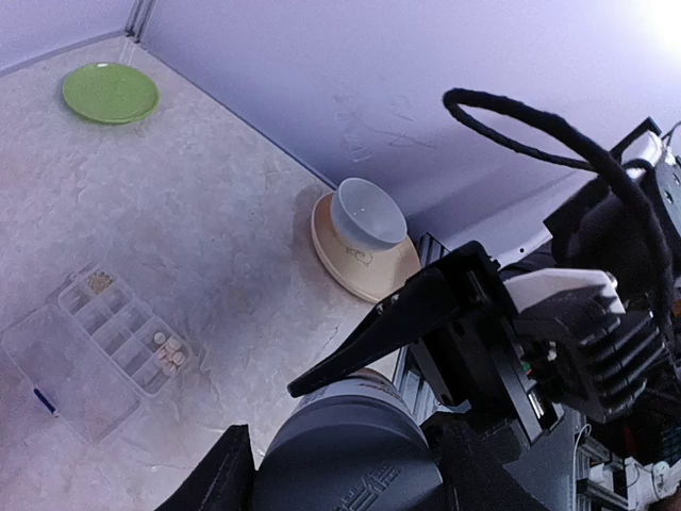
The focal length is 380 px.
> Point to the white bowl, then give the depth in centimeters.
(367, 211), 54.4 centimeters
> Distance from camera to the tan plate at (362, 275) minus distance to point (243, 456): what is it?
~45.1 centimeters
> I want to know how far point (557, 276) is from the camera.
~12.0 centimeters
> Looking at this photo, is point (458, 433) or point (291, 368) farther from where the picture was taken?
Point (291, 368)
